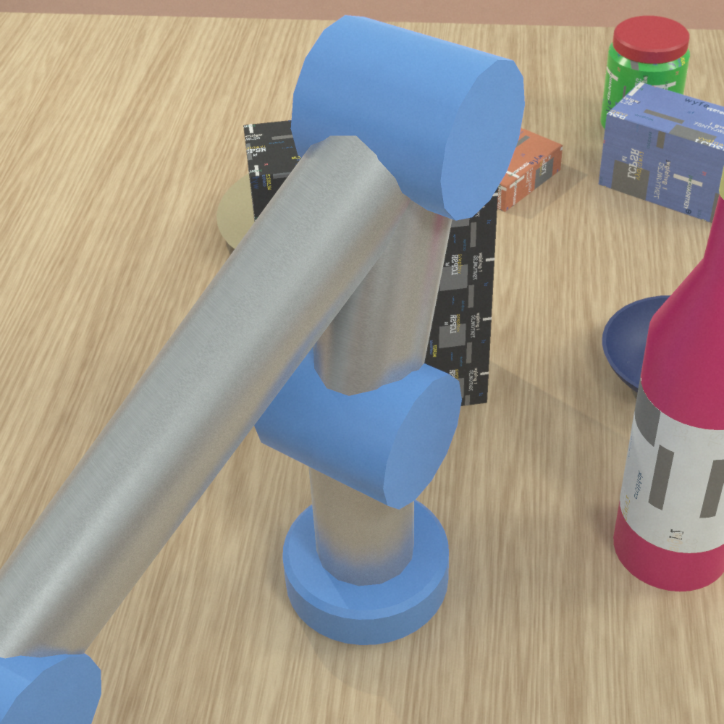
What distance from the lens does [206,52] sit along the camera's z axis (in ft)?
4.342

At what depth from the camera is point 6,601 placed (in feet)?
2.011

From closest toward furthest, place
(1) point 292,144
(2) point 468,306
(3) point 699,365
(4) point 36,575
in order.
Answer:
(4) point 36,575 → (3) point 699,365 → (1) point 292,144 → (2) point 468,306

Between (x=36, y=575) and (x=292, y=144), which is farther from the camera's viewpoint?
(x=292, y=144)

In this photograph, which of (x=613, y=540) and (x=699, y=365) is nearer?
(x=699, y=365)

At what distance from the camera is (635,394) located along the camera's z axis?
91.3cm

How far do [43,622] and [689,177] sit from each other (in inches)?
27.25

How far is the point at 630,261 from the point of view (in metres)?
1.030

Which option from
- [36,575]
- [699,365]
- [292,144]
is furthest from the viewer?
[292,144]

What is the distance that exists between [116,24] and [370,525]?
871 millimetres

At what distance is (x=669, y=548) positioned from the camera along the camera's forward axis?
753mm

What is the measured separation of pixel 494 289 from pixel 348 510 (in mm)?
361

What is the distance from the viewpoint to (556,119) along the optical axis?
1199 millimetres

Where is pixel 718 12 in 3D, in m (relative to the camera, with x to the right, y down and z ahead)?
(0.784, -0.768, 2.656)

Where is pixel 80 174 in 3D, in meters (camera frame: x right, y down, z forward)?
(-0.270, -0.180, 1.157)

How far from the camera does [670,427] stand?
0.690 metres

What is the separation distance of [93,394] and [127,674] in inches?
10.12

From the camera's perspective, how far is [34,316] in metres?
1.003

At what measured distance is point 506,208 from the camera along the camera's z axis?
1.086 m

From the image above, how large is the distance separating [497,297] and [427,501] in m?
0.228

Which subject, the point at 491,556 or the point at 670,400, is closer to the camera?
the point at 670,400

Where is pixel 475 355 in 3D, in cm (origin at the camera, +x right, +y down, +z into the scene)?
(8.2, -0.5, 87.5)

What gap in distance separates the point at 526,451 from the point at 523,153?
1.137ft
